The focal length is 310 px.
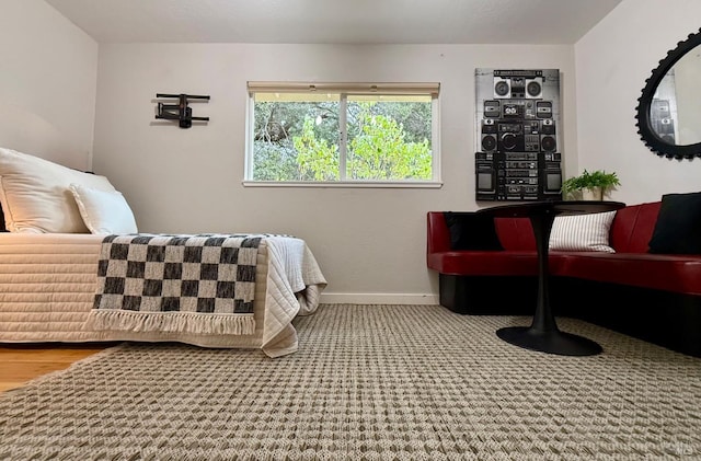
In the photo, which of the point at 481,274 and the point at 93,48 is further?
the point at 93,48

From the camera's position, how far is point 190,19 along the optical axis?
8.18ft

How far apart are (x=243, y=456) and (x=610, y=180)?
9.78 feet

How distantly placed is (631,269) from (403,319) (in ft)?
4.11

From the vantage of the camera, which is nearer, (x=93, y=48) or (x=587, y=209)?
(x=587, y=209)

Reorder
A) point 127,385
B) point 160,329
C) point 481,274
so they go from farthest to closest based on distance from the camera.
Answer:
point 481,274, point 160,329, point 127,385

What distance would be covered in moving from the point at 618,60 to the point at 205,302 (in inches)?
134

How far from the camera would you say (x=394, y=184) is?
2756 millimetres

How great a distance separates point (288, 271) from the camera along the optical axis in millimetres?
1698

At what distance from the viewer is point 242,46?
2811 millimetres

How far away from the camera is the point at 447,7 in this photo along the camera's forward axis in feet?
7.63

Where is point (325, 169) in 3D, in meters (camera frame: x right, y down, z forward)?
(-0.23, -0.58, 2.87)

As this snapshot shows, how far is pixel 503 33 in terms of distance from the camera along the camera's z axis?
2.64 metres

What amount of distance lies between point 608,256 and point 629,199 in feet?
3.46

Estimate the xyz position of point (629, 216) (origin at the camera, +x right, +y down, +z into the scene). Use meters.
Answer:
(1.95, -0.10, 2.14)

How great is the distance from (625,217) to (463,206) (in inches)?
43.7

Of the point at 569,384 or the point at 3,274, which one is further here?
the point at 3,274

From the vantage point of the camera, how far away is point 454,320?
2.05m

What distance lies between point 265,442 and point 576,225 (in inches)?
98.8

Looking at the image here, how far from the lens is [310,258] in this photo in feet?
7.77

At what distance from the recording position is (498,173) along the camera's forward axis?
2727 millimetres

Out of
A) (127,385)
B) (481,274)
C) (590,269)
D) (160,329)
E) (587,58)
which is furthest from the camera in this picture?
(587,58)

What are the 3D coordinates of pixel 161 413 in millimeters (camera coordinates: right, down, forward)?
(-537, 520, 869)
